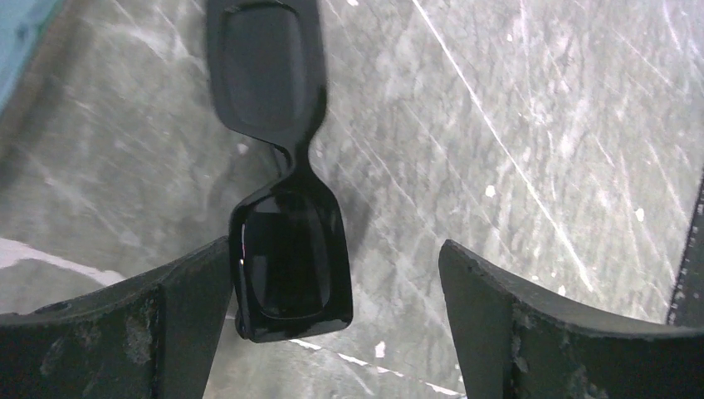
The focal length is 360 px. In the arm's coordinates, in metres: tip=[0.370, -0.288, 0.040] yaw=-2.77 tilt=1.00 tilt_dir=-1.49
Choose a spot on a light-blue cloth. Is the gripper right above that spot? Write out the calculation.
Light-blue cloth: at (22, 18)
Where the gripper would land: (336, 243)
Gap right in the image ≈ -0.108 m
Gap up in the image ≈ 0.073 m
Image right, in the arm's axes = (cos(yaw), sin(yaw)) = (cos(-2.77), sin(-2.77)) = (-0.932, -0.363)
Image up, in the arm's axes = (-sin(yaw), cos(yaw)) = (0.363, -0.932)
Move = gap right * image right + gap up * image up = -0.108 * (-0.932, -0.363) + 0.073 * (0.363, -0.932) = (0.127, -0.029) m
New position = tip + move = (0.370, -0.288) + (0.127, -0.029) = (0.497, -0.317) m
Distance to move = sqrt(0.127^2 + (-0.029)^2) = 0.130 m
Lined up (within 0.02 m)? 0.130 >= 0.02, so no
